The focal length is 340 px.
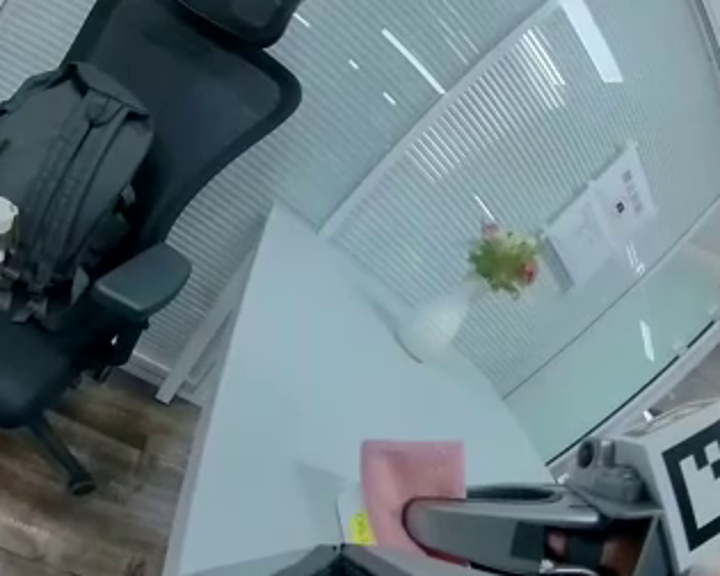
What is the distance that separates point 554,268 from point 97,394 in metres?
1.611

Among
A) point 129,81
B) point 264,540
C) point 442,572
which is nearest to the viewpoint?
point 442,572

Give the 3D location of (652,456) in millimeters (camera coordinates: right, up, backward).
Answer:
(138, -69, -120)

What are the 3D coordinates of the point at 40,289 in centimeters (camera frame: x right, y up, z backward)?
(-54.7, 2.9, -47.1)

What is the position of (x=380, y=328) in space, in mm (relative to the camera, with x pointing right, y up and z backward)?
(40, -76, -665)

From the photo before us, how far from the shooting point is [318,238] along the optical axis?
0.932 metres

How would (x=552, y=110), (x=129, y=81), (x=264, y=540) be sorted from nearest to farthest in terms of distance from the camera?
(x=264, y=540) < (x=129, y=81) < (x=552, y=110)

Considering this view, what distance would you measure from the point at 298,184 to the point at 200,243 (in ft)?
1.037

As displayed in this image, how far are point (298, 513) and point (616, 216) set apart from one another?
1.473 m

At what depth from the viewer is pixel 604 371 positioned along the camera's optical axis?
154.3cm

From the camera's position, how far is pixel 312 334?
1.318 ft

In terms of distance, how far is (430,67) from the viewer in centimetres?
88.4

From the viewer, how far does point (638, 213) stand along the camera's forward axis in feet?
3.876

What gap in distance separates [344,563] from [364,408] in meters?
0.271

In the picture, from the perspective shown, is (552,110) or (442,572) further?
(552,110)

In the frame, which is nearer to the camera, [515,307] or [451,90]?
[451,90]

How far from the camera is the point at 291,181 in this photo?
3.064 ft

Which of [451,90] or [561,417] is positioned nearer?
[451,90]

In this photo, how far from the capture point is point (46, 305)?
470mm

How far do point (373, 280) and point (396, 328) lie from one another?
284 millimetres

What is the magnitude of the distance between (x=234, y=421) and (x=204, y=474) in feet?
0.160

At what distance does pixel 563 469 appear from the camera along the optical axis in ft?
5.697

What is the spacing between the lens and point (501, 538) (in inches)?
5.30
